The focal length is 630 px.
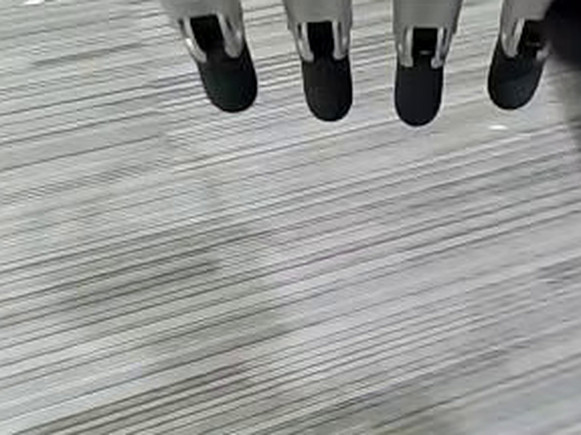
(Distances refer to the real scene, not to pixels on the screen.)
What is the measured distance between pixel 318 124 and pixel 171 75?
0.513 feet

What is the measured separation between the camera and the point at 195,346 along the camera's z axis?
59.9 cm

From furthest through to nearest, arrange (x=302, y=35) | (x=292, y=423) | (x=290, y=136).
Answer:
(x=290, y=136) > (x=292, y=423) > (x=302, y=35)

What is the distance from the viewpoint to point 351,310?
1.981 ft

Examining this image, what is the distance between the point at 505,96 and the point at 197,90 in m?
0.53

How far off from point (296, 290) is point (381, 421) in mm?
148

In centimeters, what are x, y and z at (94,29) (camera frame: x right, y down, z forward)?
(-19.3, -19.0, 71.0)

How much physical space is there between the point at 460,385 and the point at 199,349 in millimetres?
245

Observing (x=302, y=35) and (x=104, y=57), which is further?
(x=104, y=57)

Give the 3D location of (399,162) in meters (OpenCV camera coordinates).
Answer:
(0.113, -0.057, 0.652)

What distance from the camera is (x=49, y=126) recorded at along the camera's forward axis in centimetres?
67.4

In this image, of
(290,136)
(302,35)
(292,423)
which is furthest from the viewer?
(290,136)

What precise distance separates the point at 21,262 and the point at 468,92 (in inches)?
18.49

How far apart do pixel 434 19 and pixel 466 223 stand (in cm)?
50.9

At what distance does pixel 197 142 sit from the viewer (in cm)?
66.5

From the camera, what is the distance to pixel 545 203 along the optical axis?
0.63m

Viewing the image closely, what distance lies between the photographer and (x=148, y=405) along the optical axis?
0.58 metres

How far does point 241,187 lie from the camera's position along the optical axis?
25.52 inches

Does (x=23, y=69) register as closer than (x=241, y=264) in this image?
No

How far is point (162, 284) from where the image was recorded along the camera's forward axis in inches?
24.37

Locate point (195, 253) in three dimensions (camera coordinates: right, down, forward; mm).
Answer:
(-87, 35, 628)

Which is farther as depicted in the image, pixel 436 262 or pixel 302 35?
pixel 436 262

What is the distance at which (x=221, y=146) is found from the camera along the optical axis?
2.175 ft
